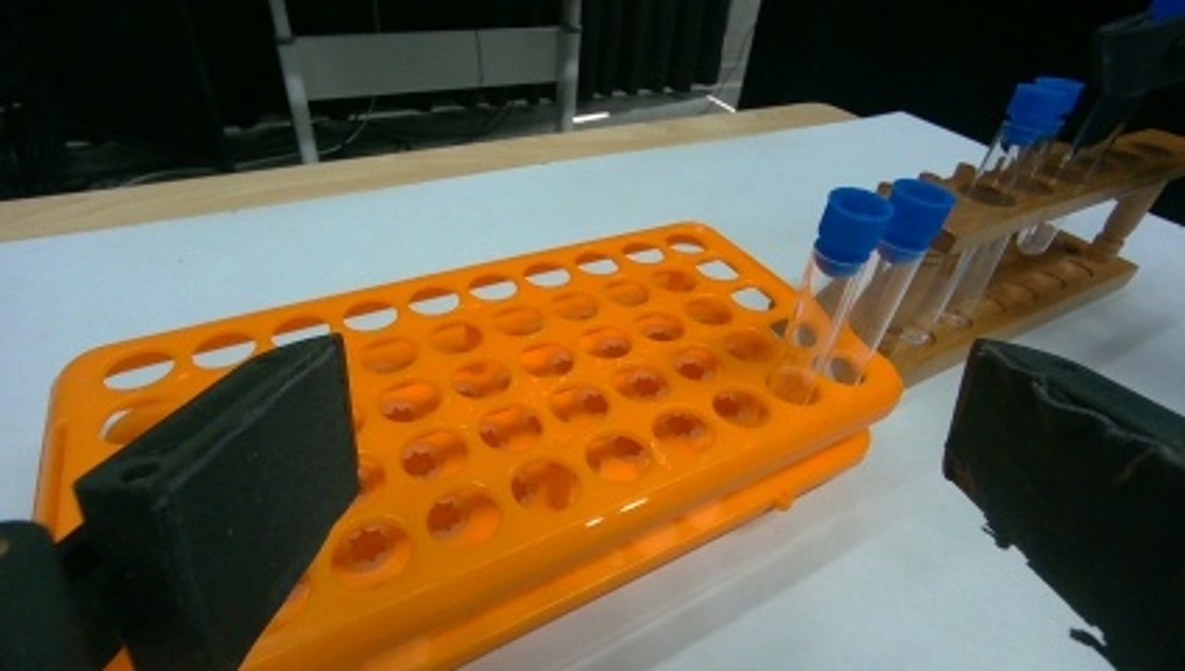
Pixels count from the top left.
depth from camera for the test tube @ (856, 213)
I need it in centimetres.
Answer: 15.8 cm
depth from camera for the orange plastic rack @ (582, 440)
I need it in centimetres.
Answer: 17.2 cm
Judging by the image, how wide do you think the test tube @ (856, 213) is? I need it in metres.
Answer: 0.015 m
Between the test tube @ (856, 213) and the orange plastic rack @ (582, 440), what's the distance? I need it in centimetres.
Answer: 9.6 cm
